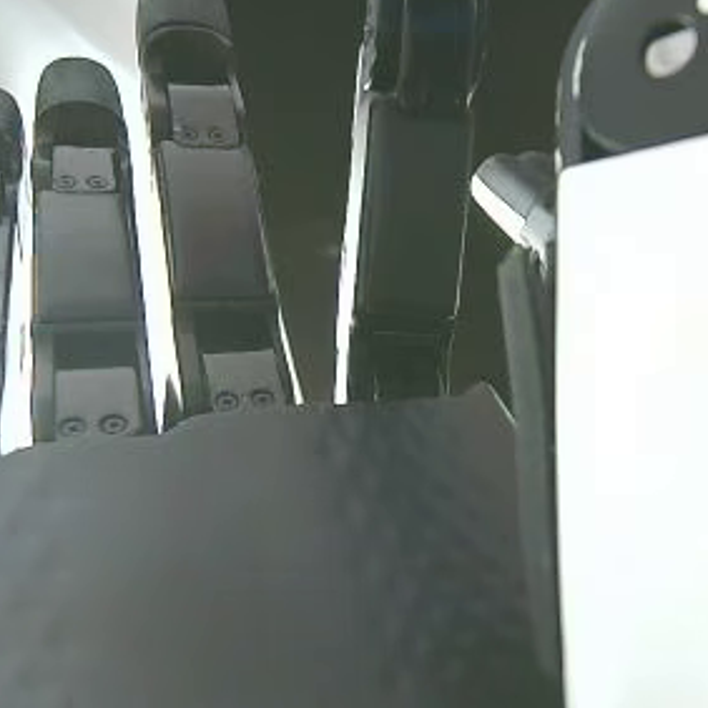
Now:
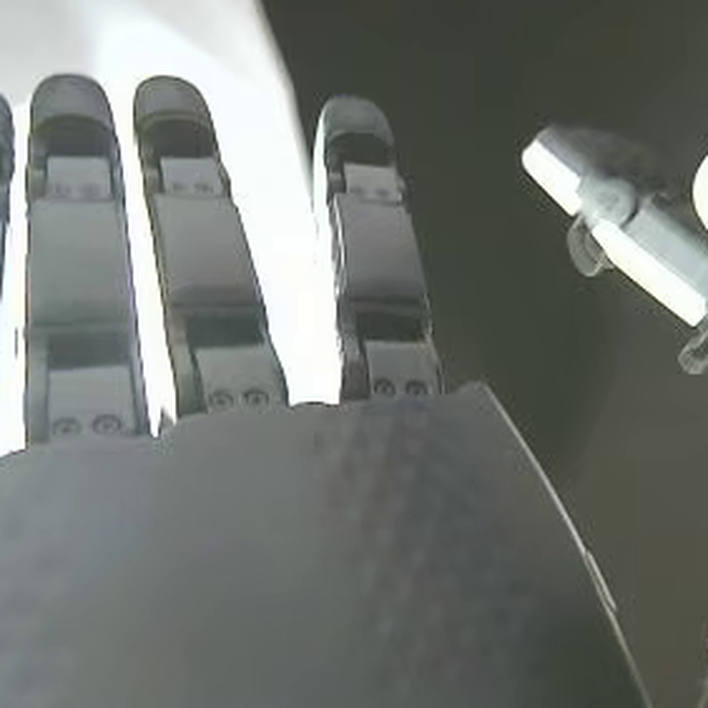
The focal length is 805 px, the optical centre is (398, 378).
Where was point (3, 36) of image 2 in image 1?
out of view
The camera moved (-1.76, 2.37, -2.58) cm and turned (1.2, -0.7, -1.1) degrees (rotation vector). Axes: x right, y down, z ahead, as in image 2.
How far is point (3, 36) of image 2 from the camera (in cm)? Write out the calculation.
In image 1: out of view, so can't triangulate
Estimated depth ≈ 32.2 cm
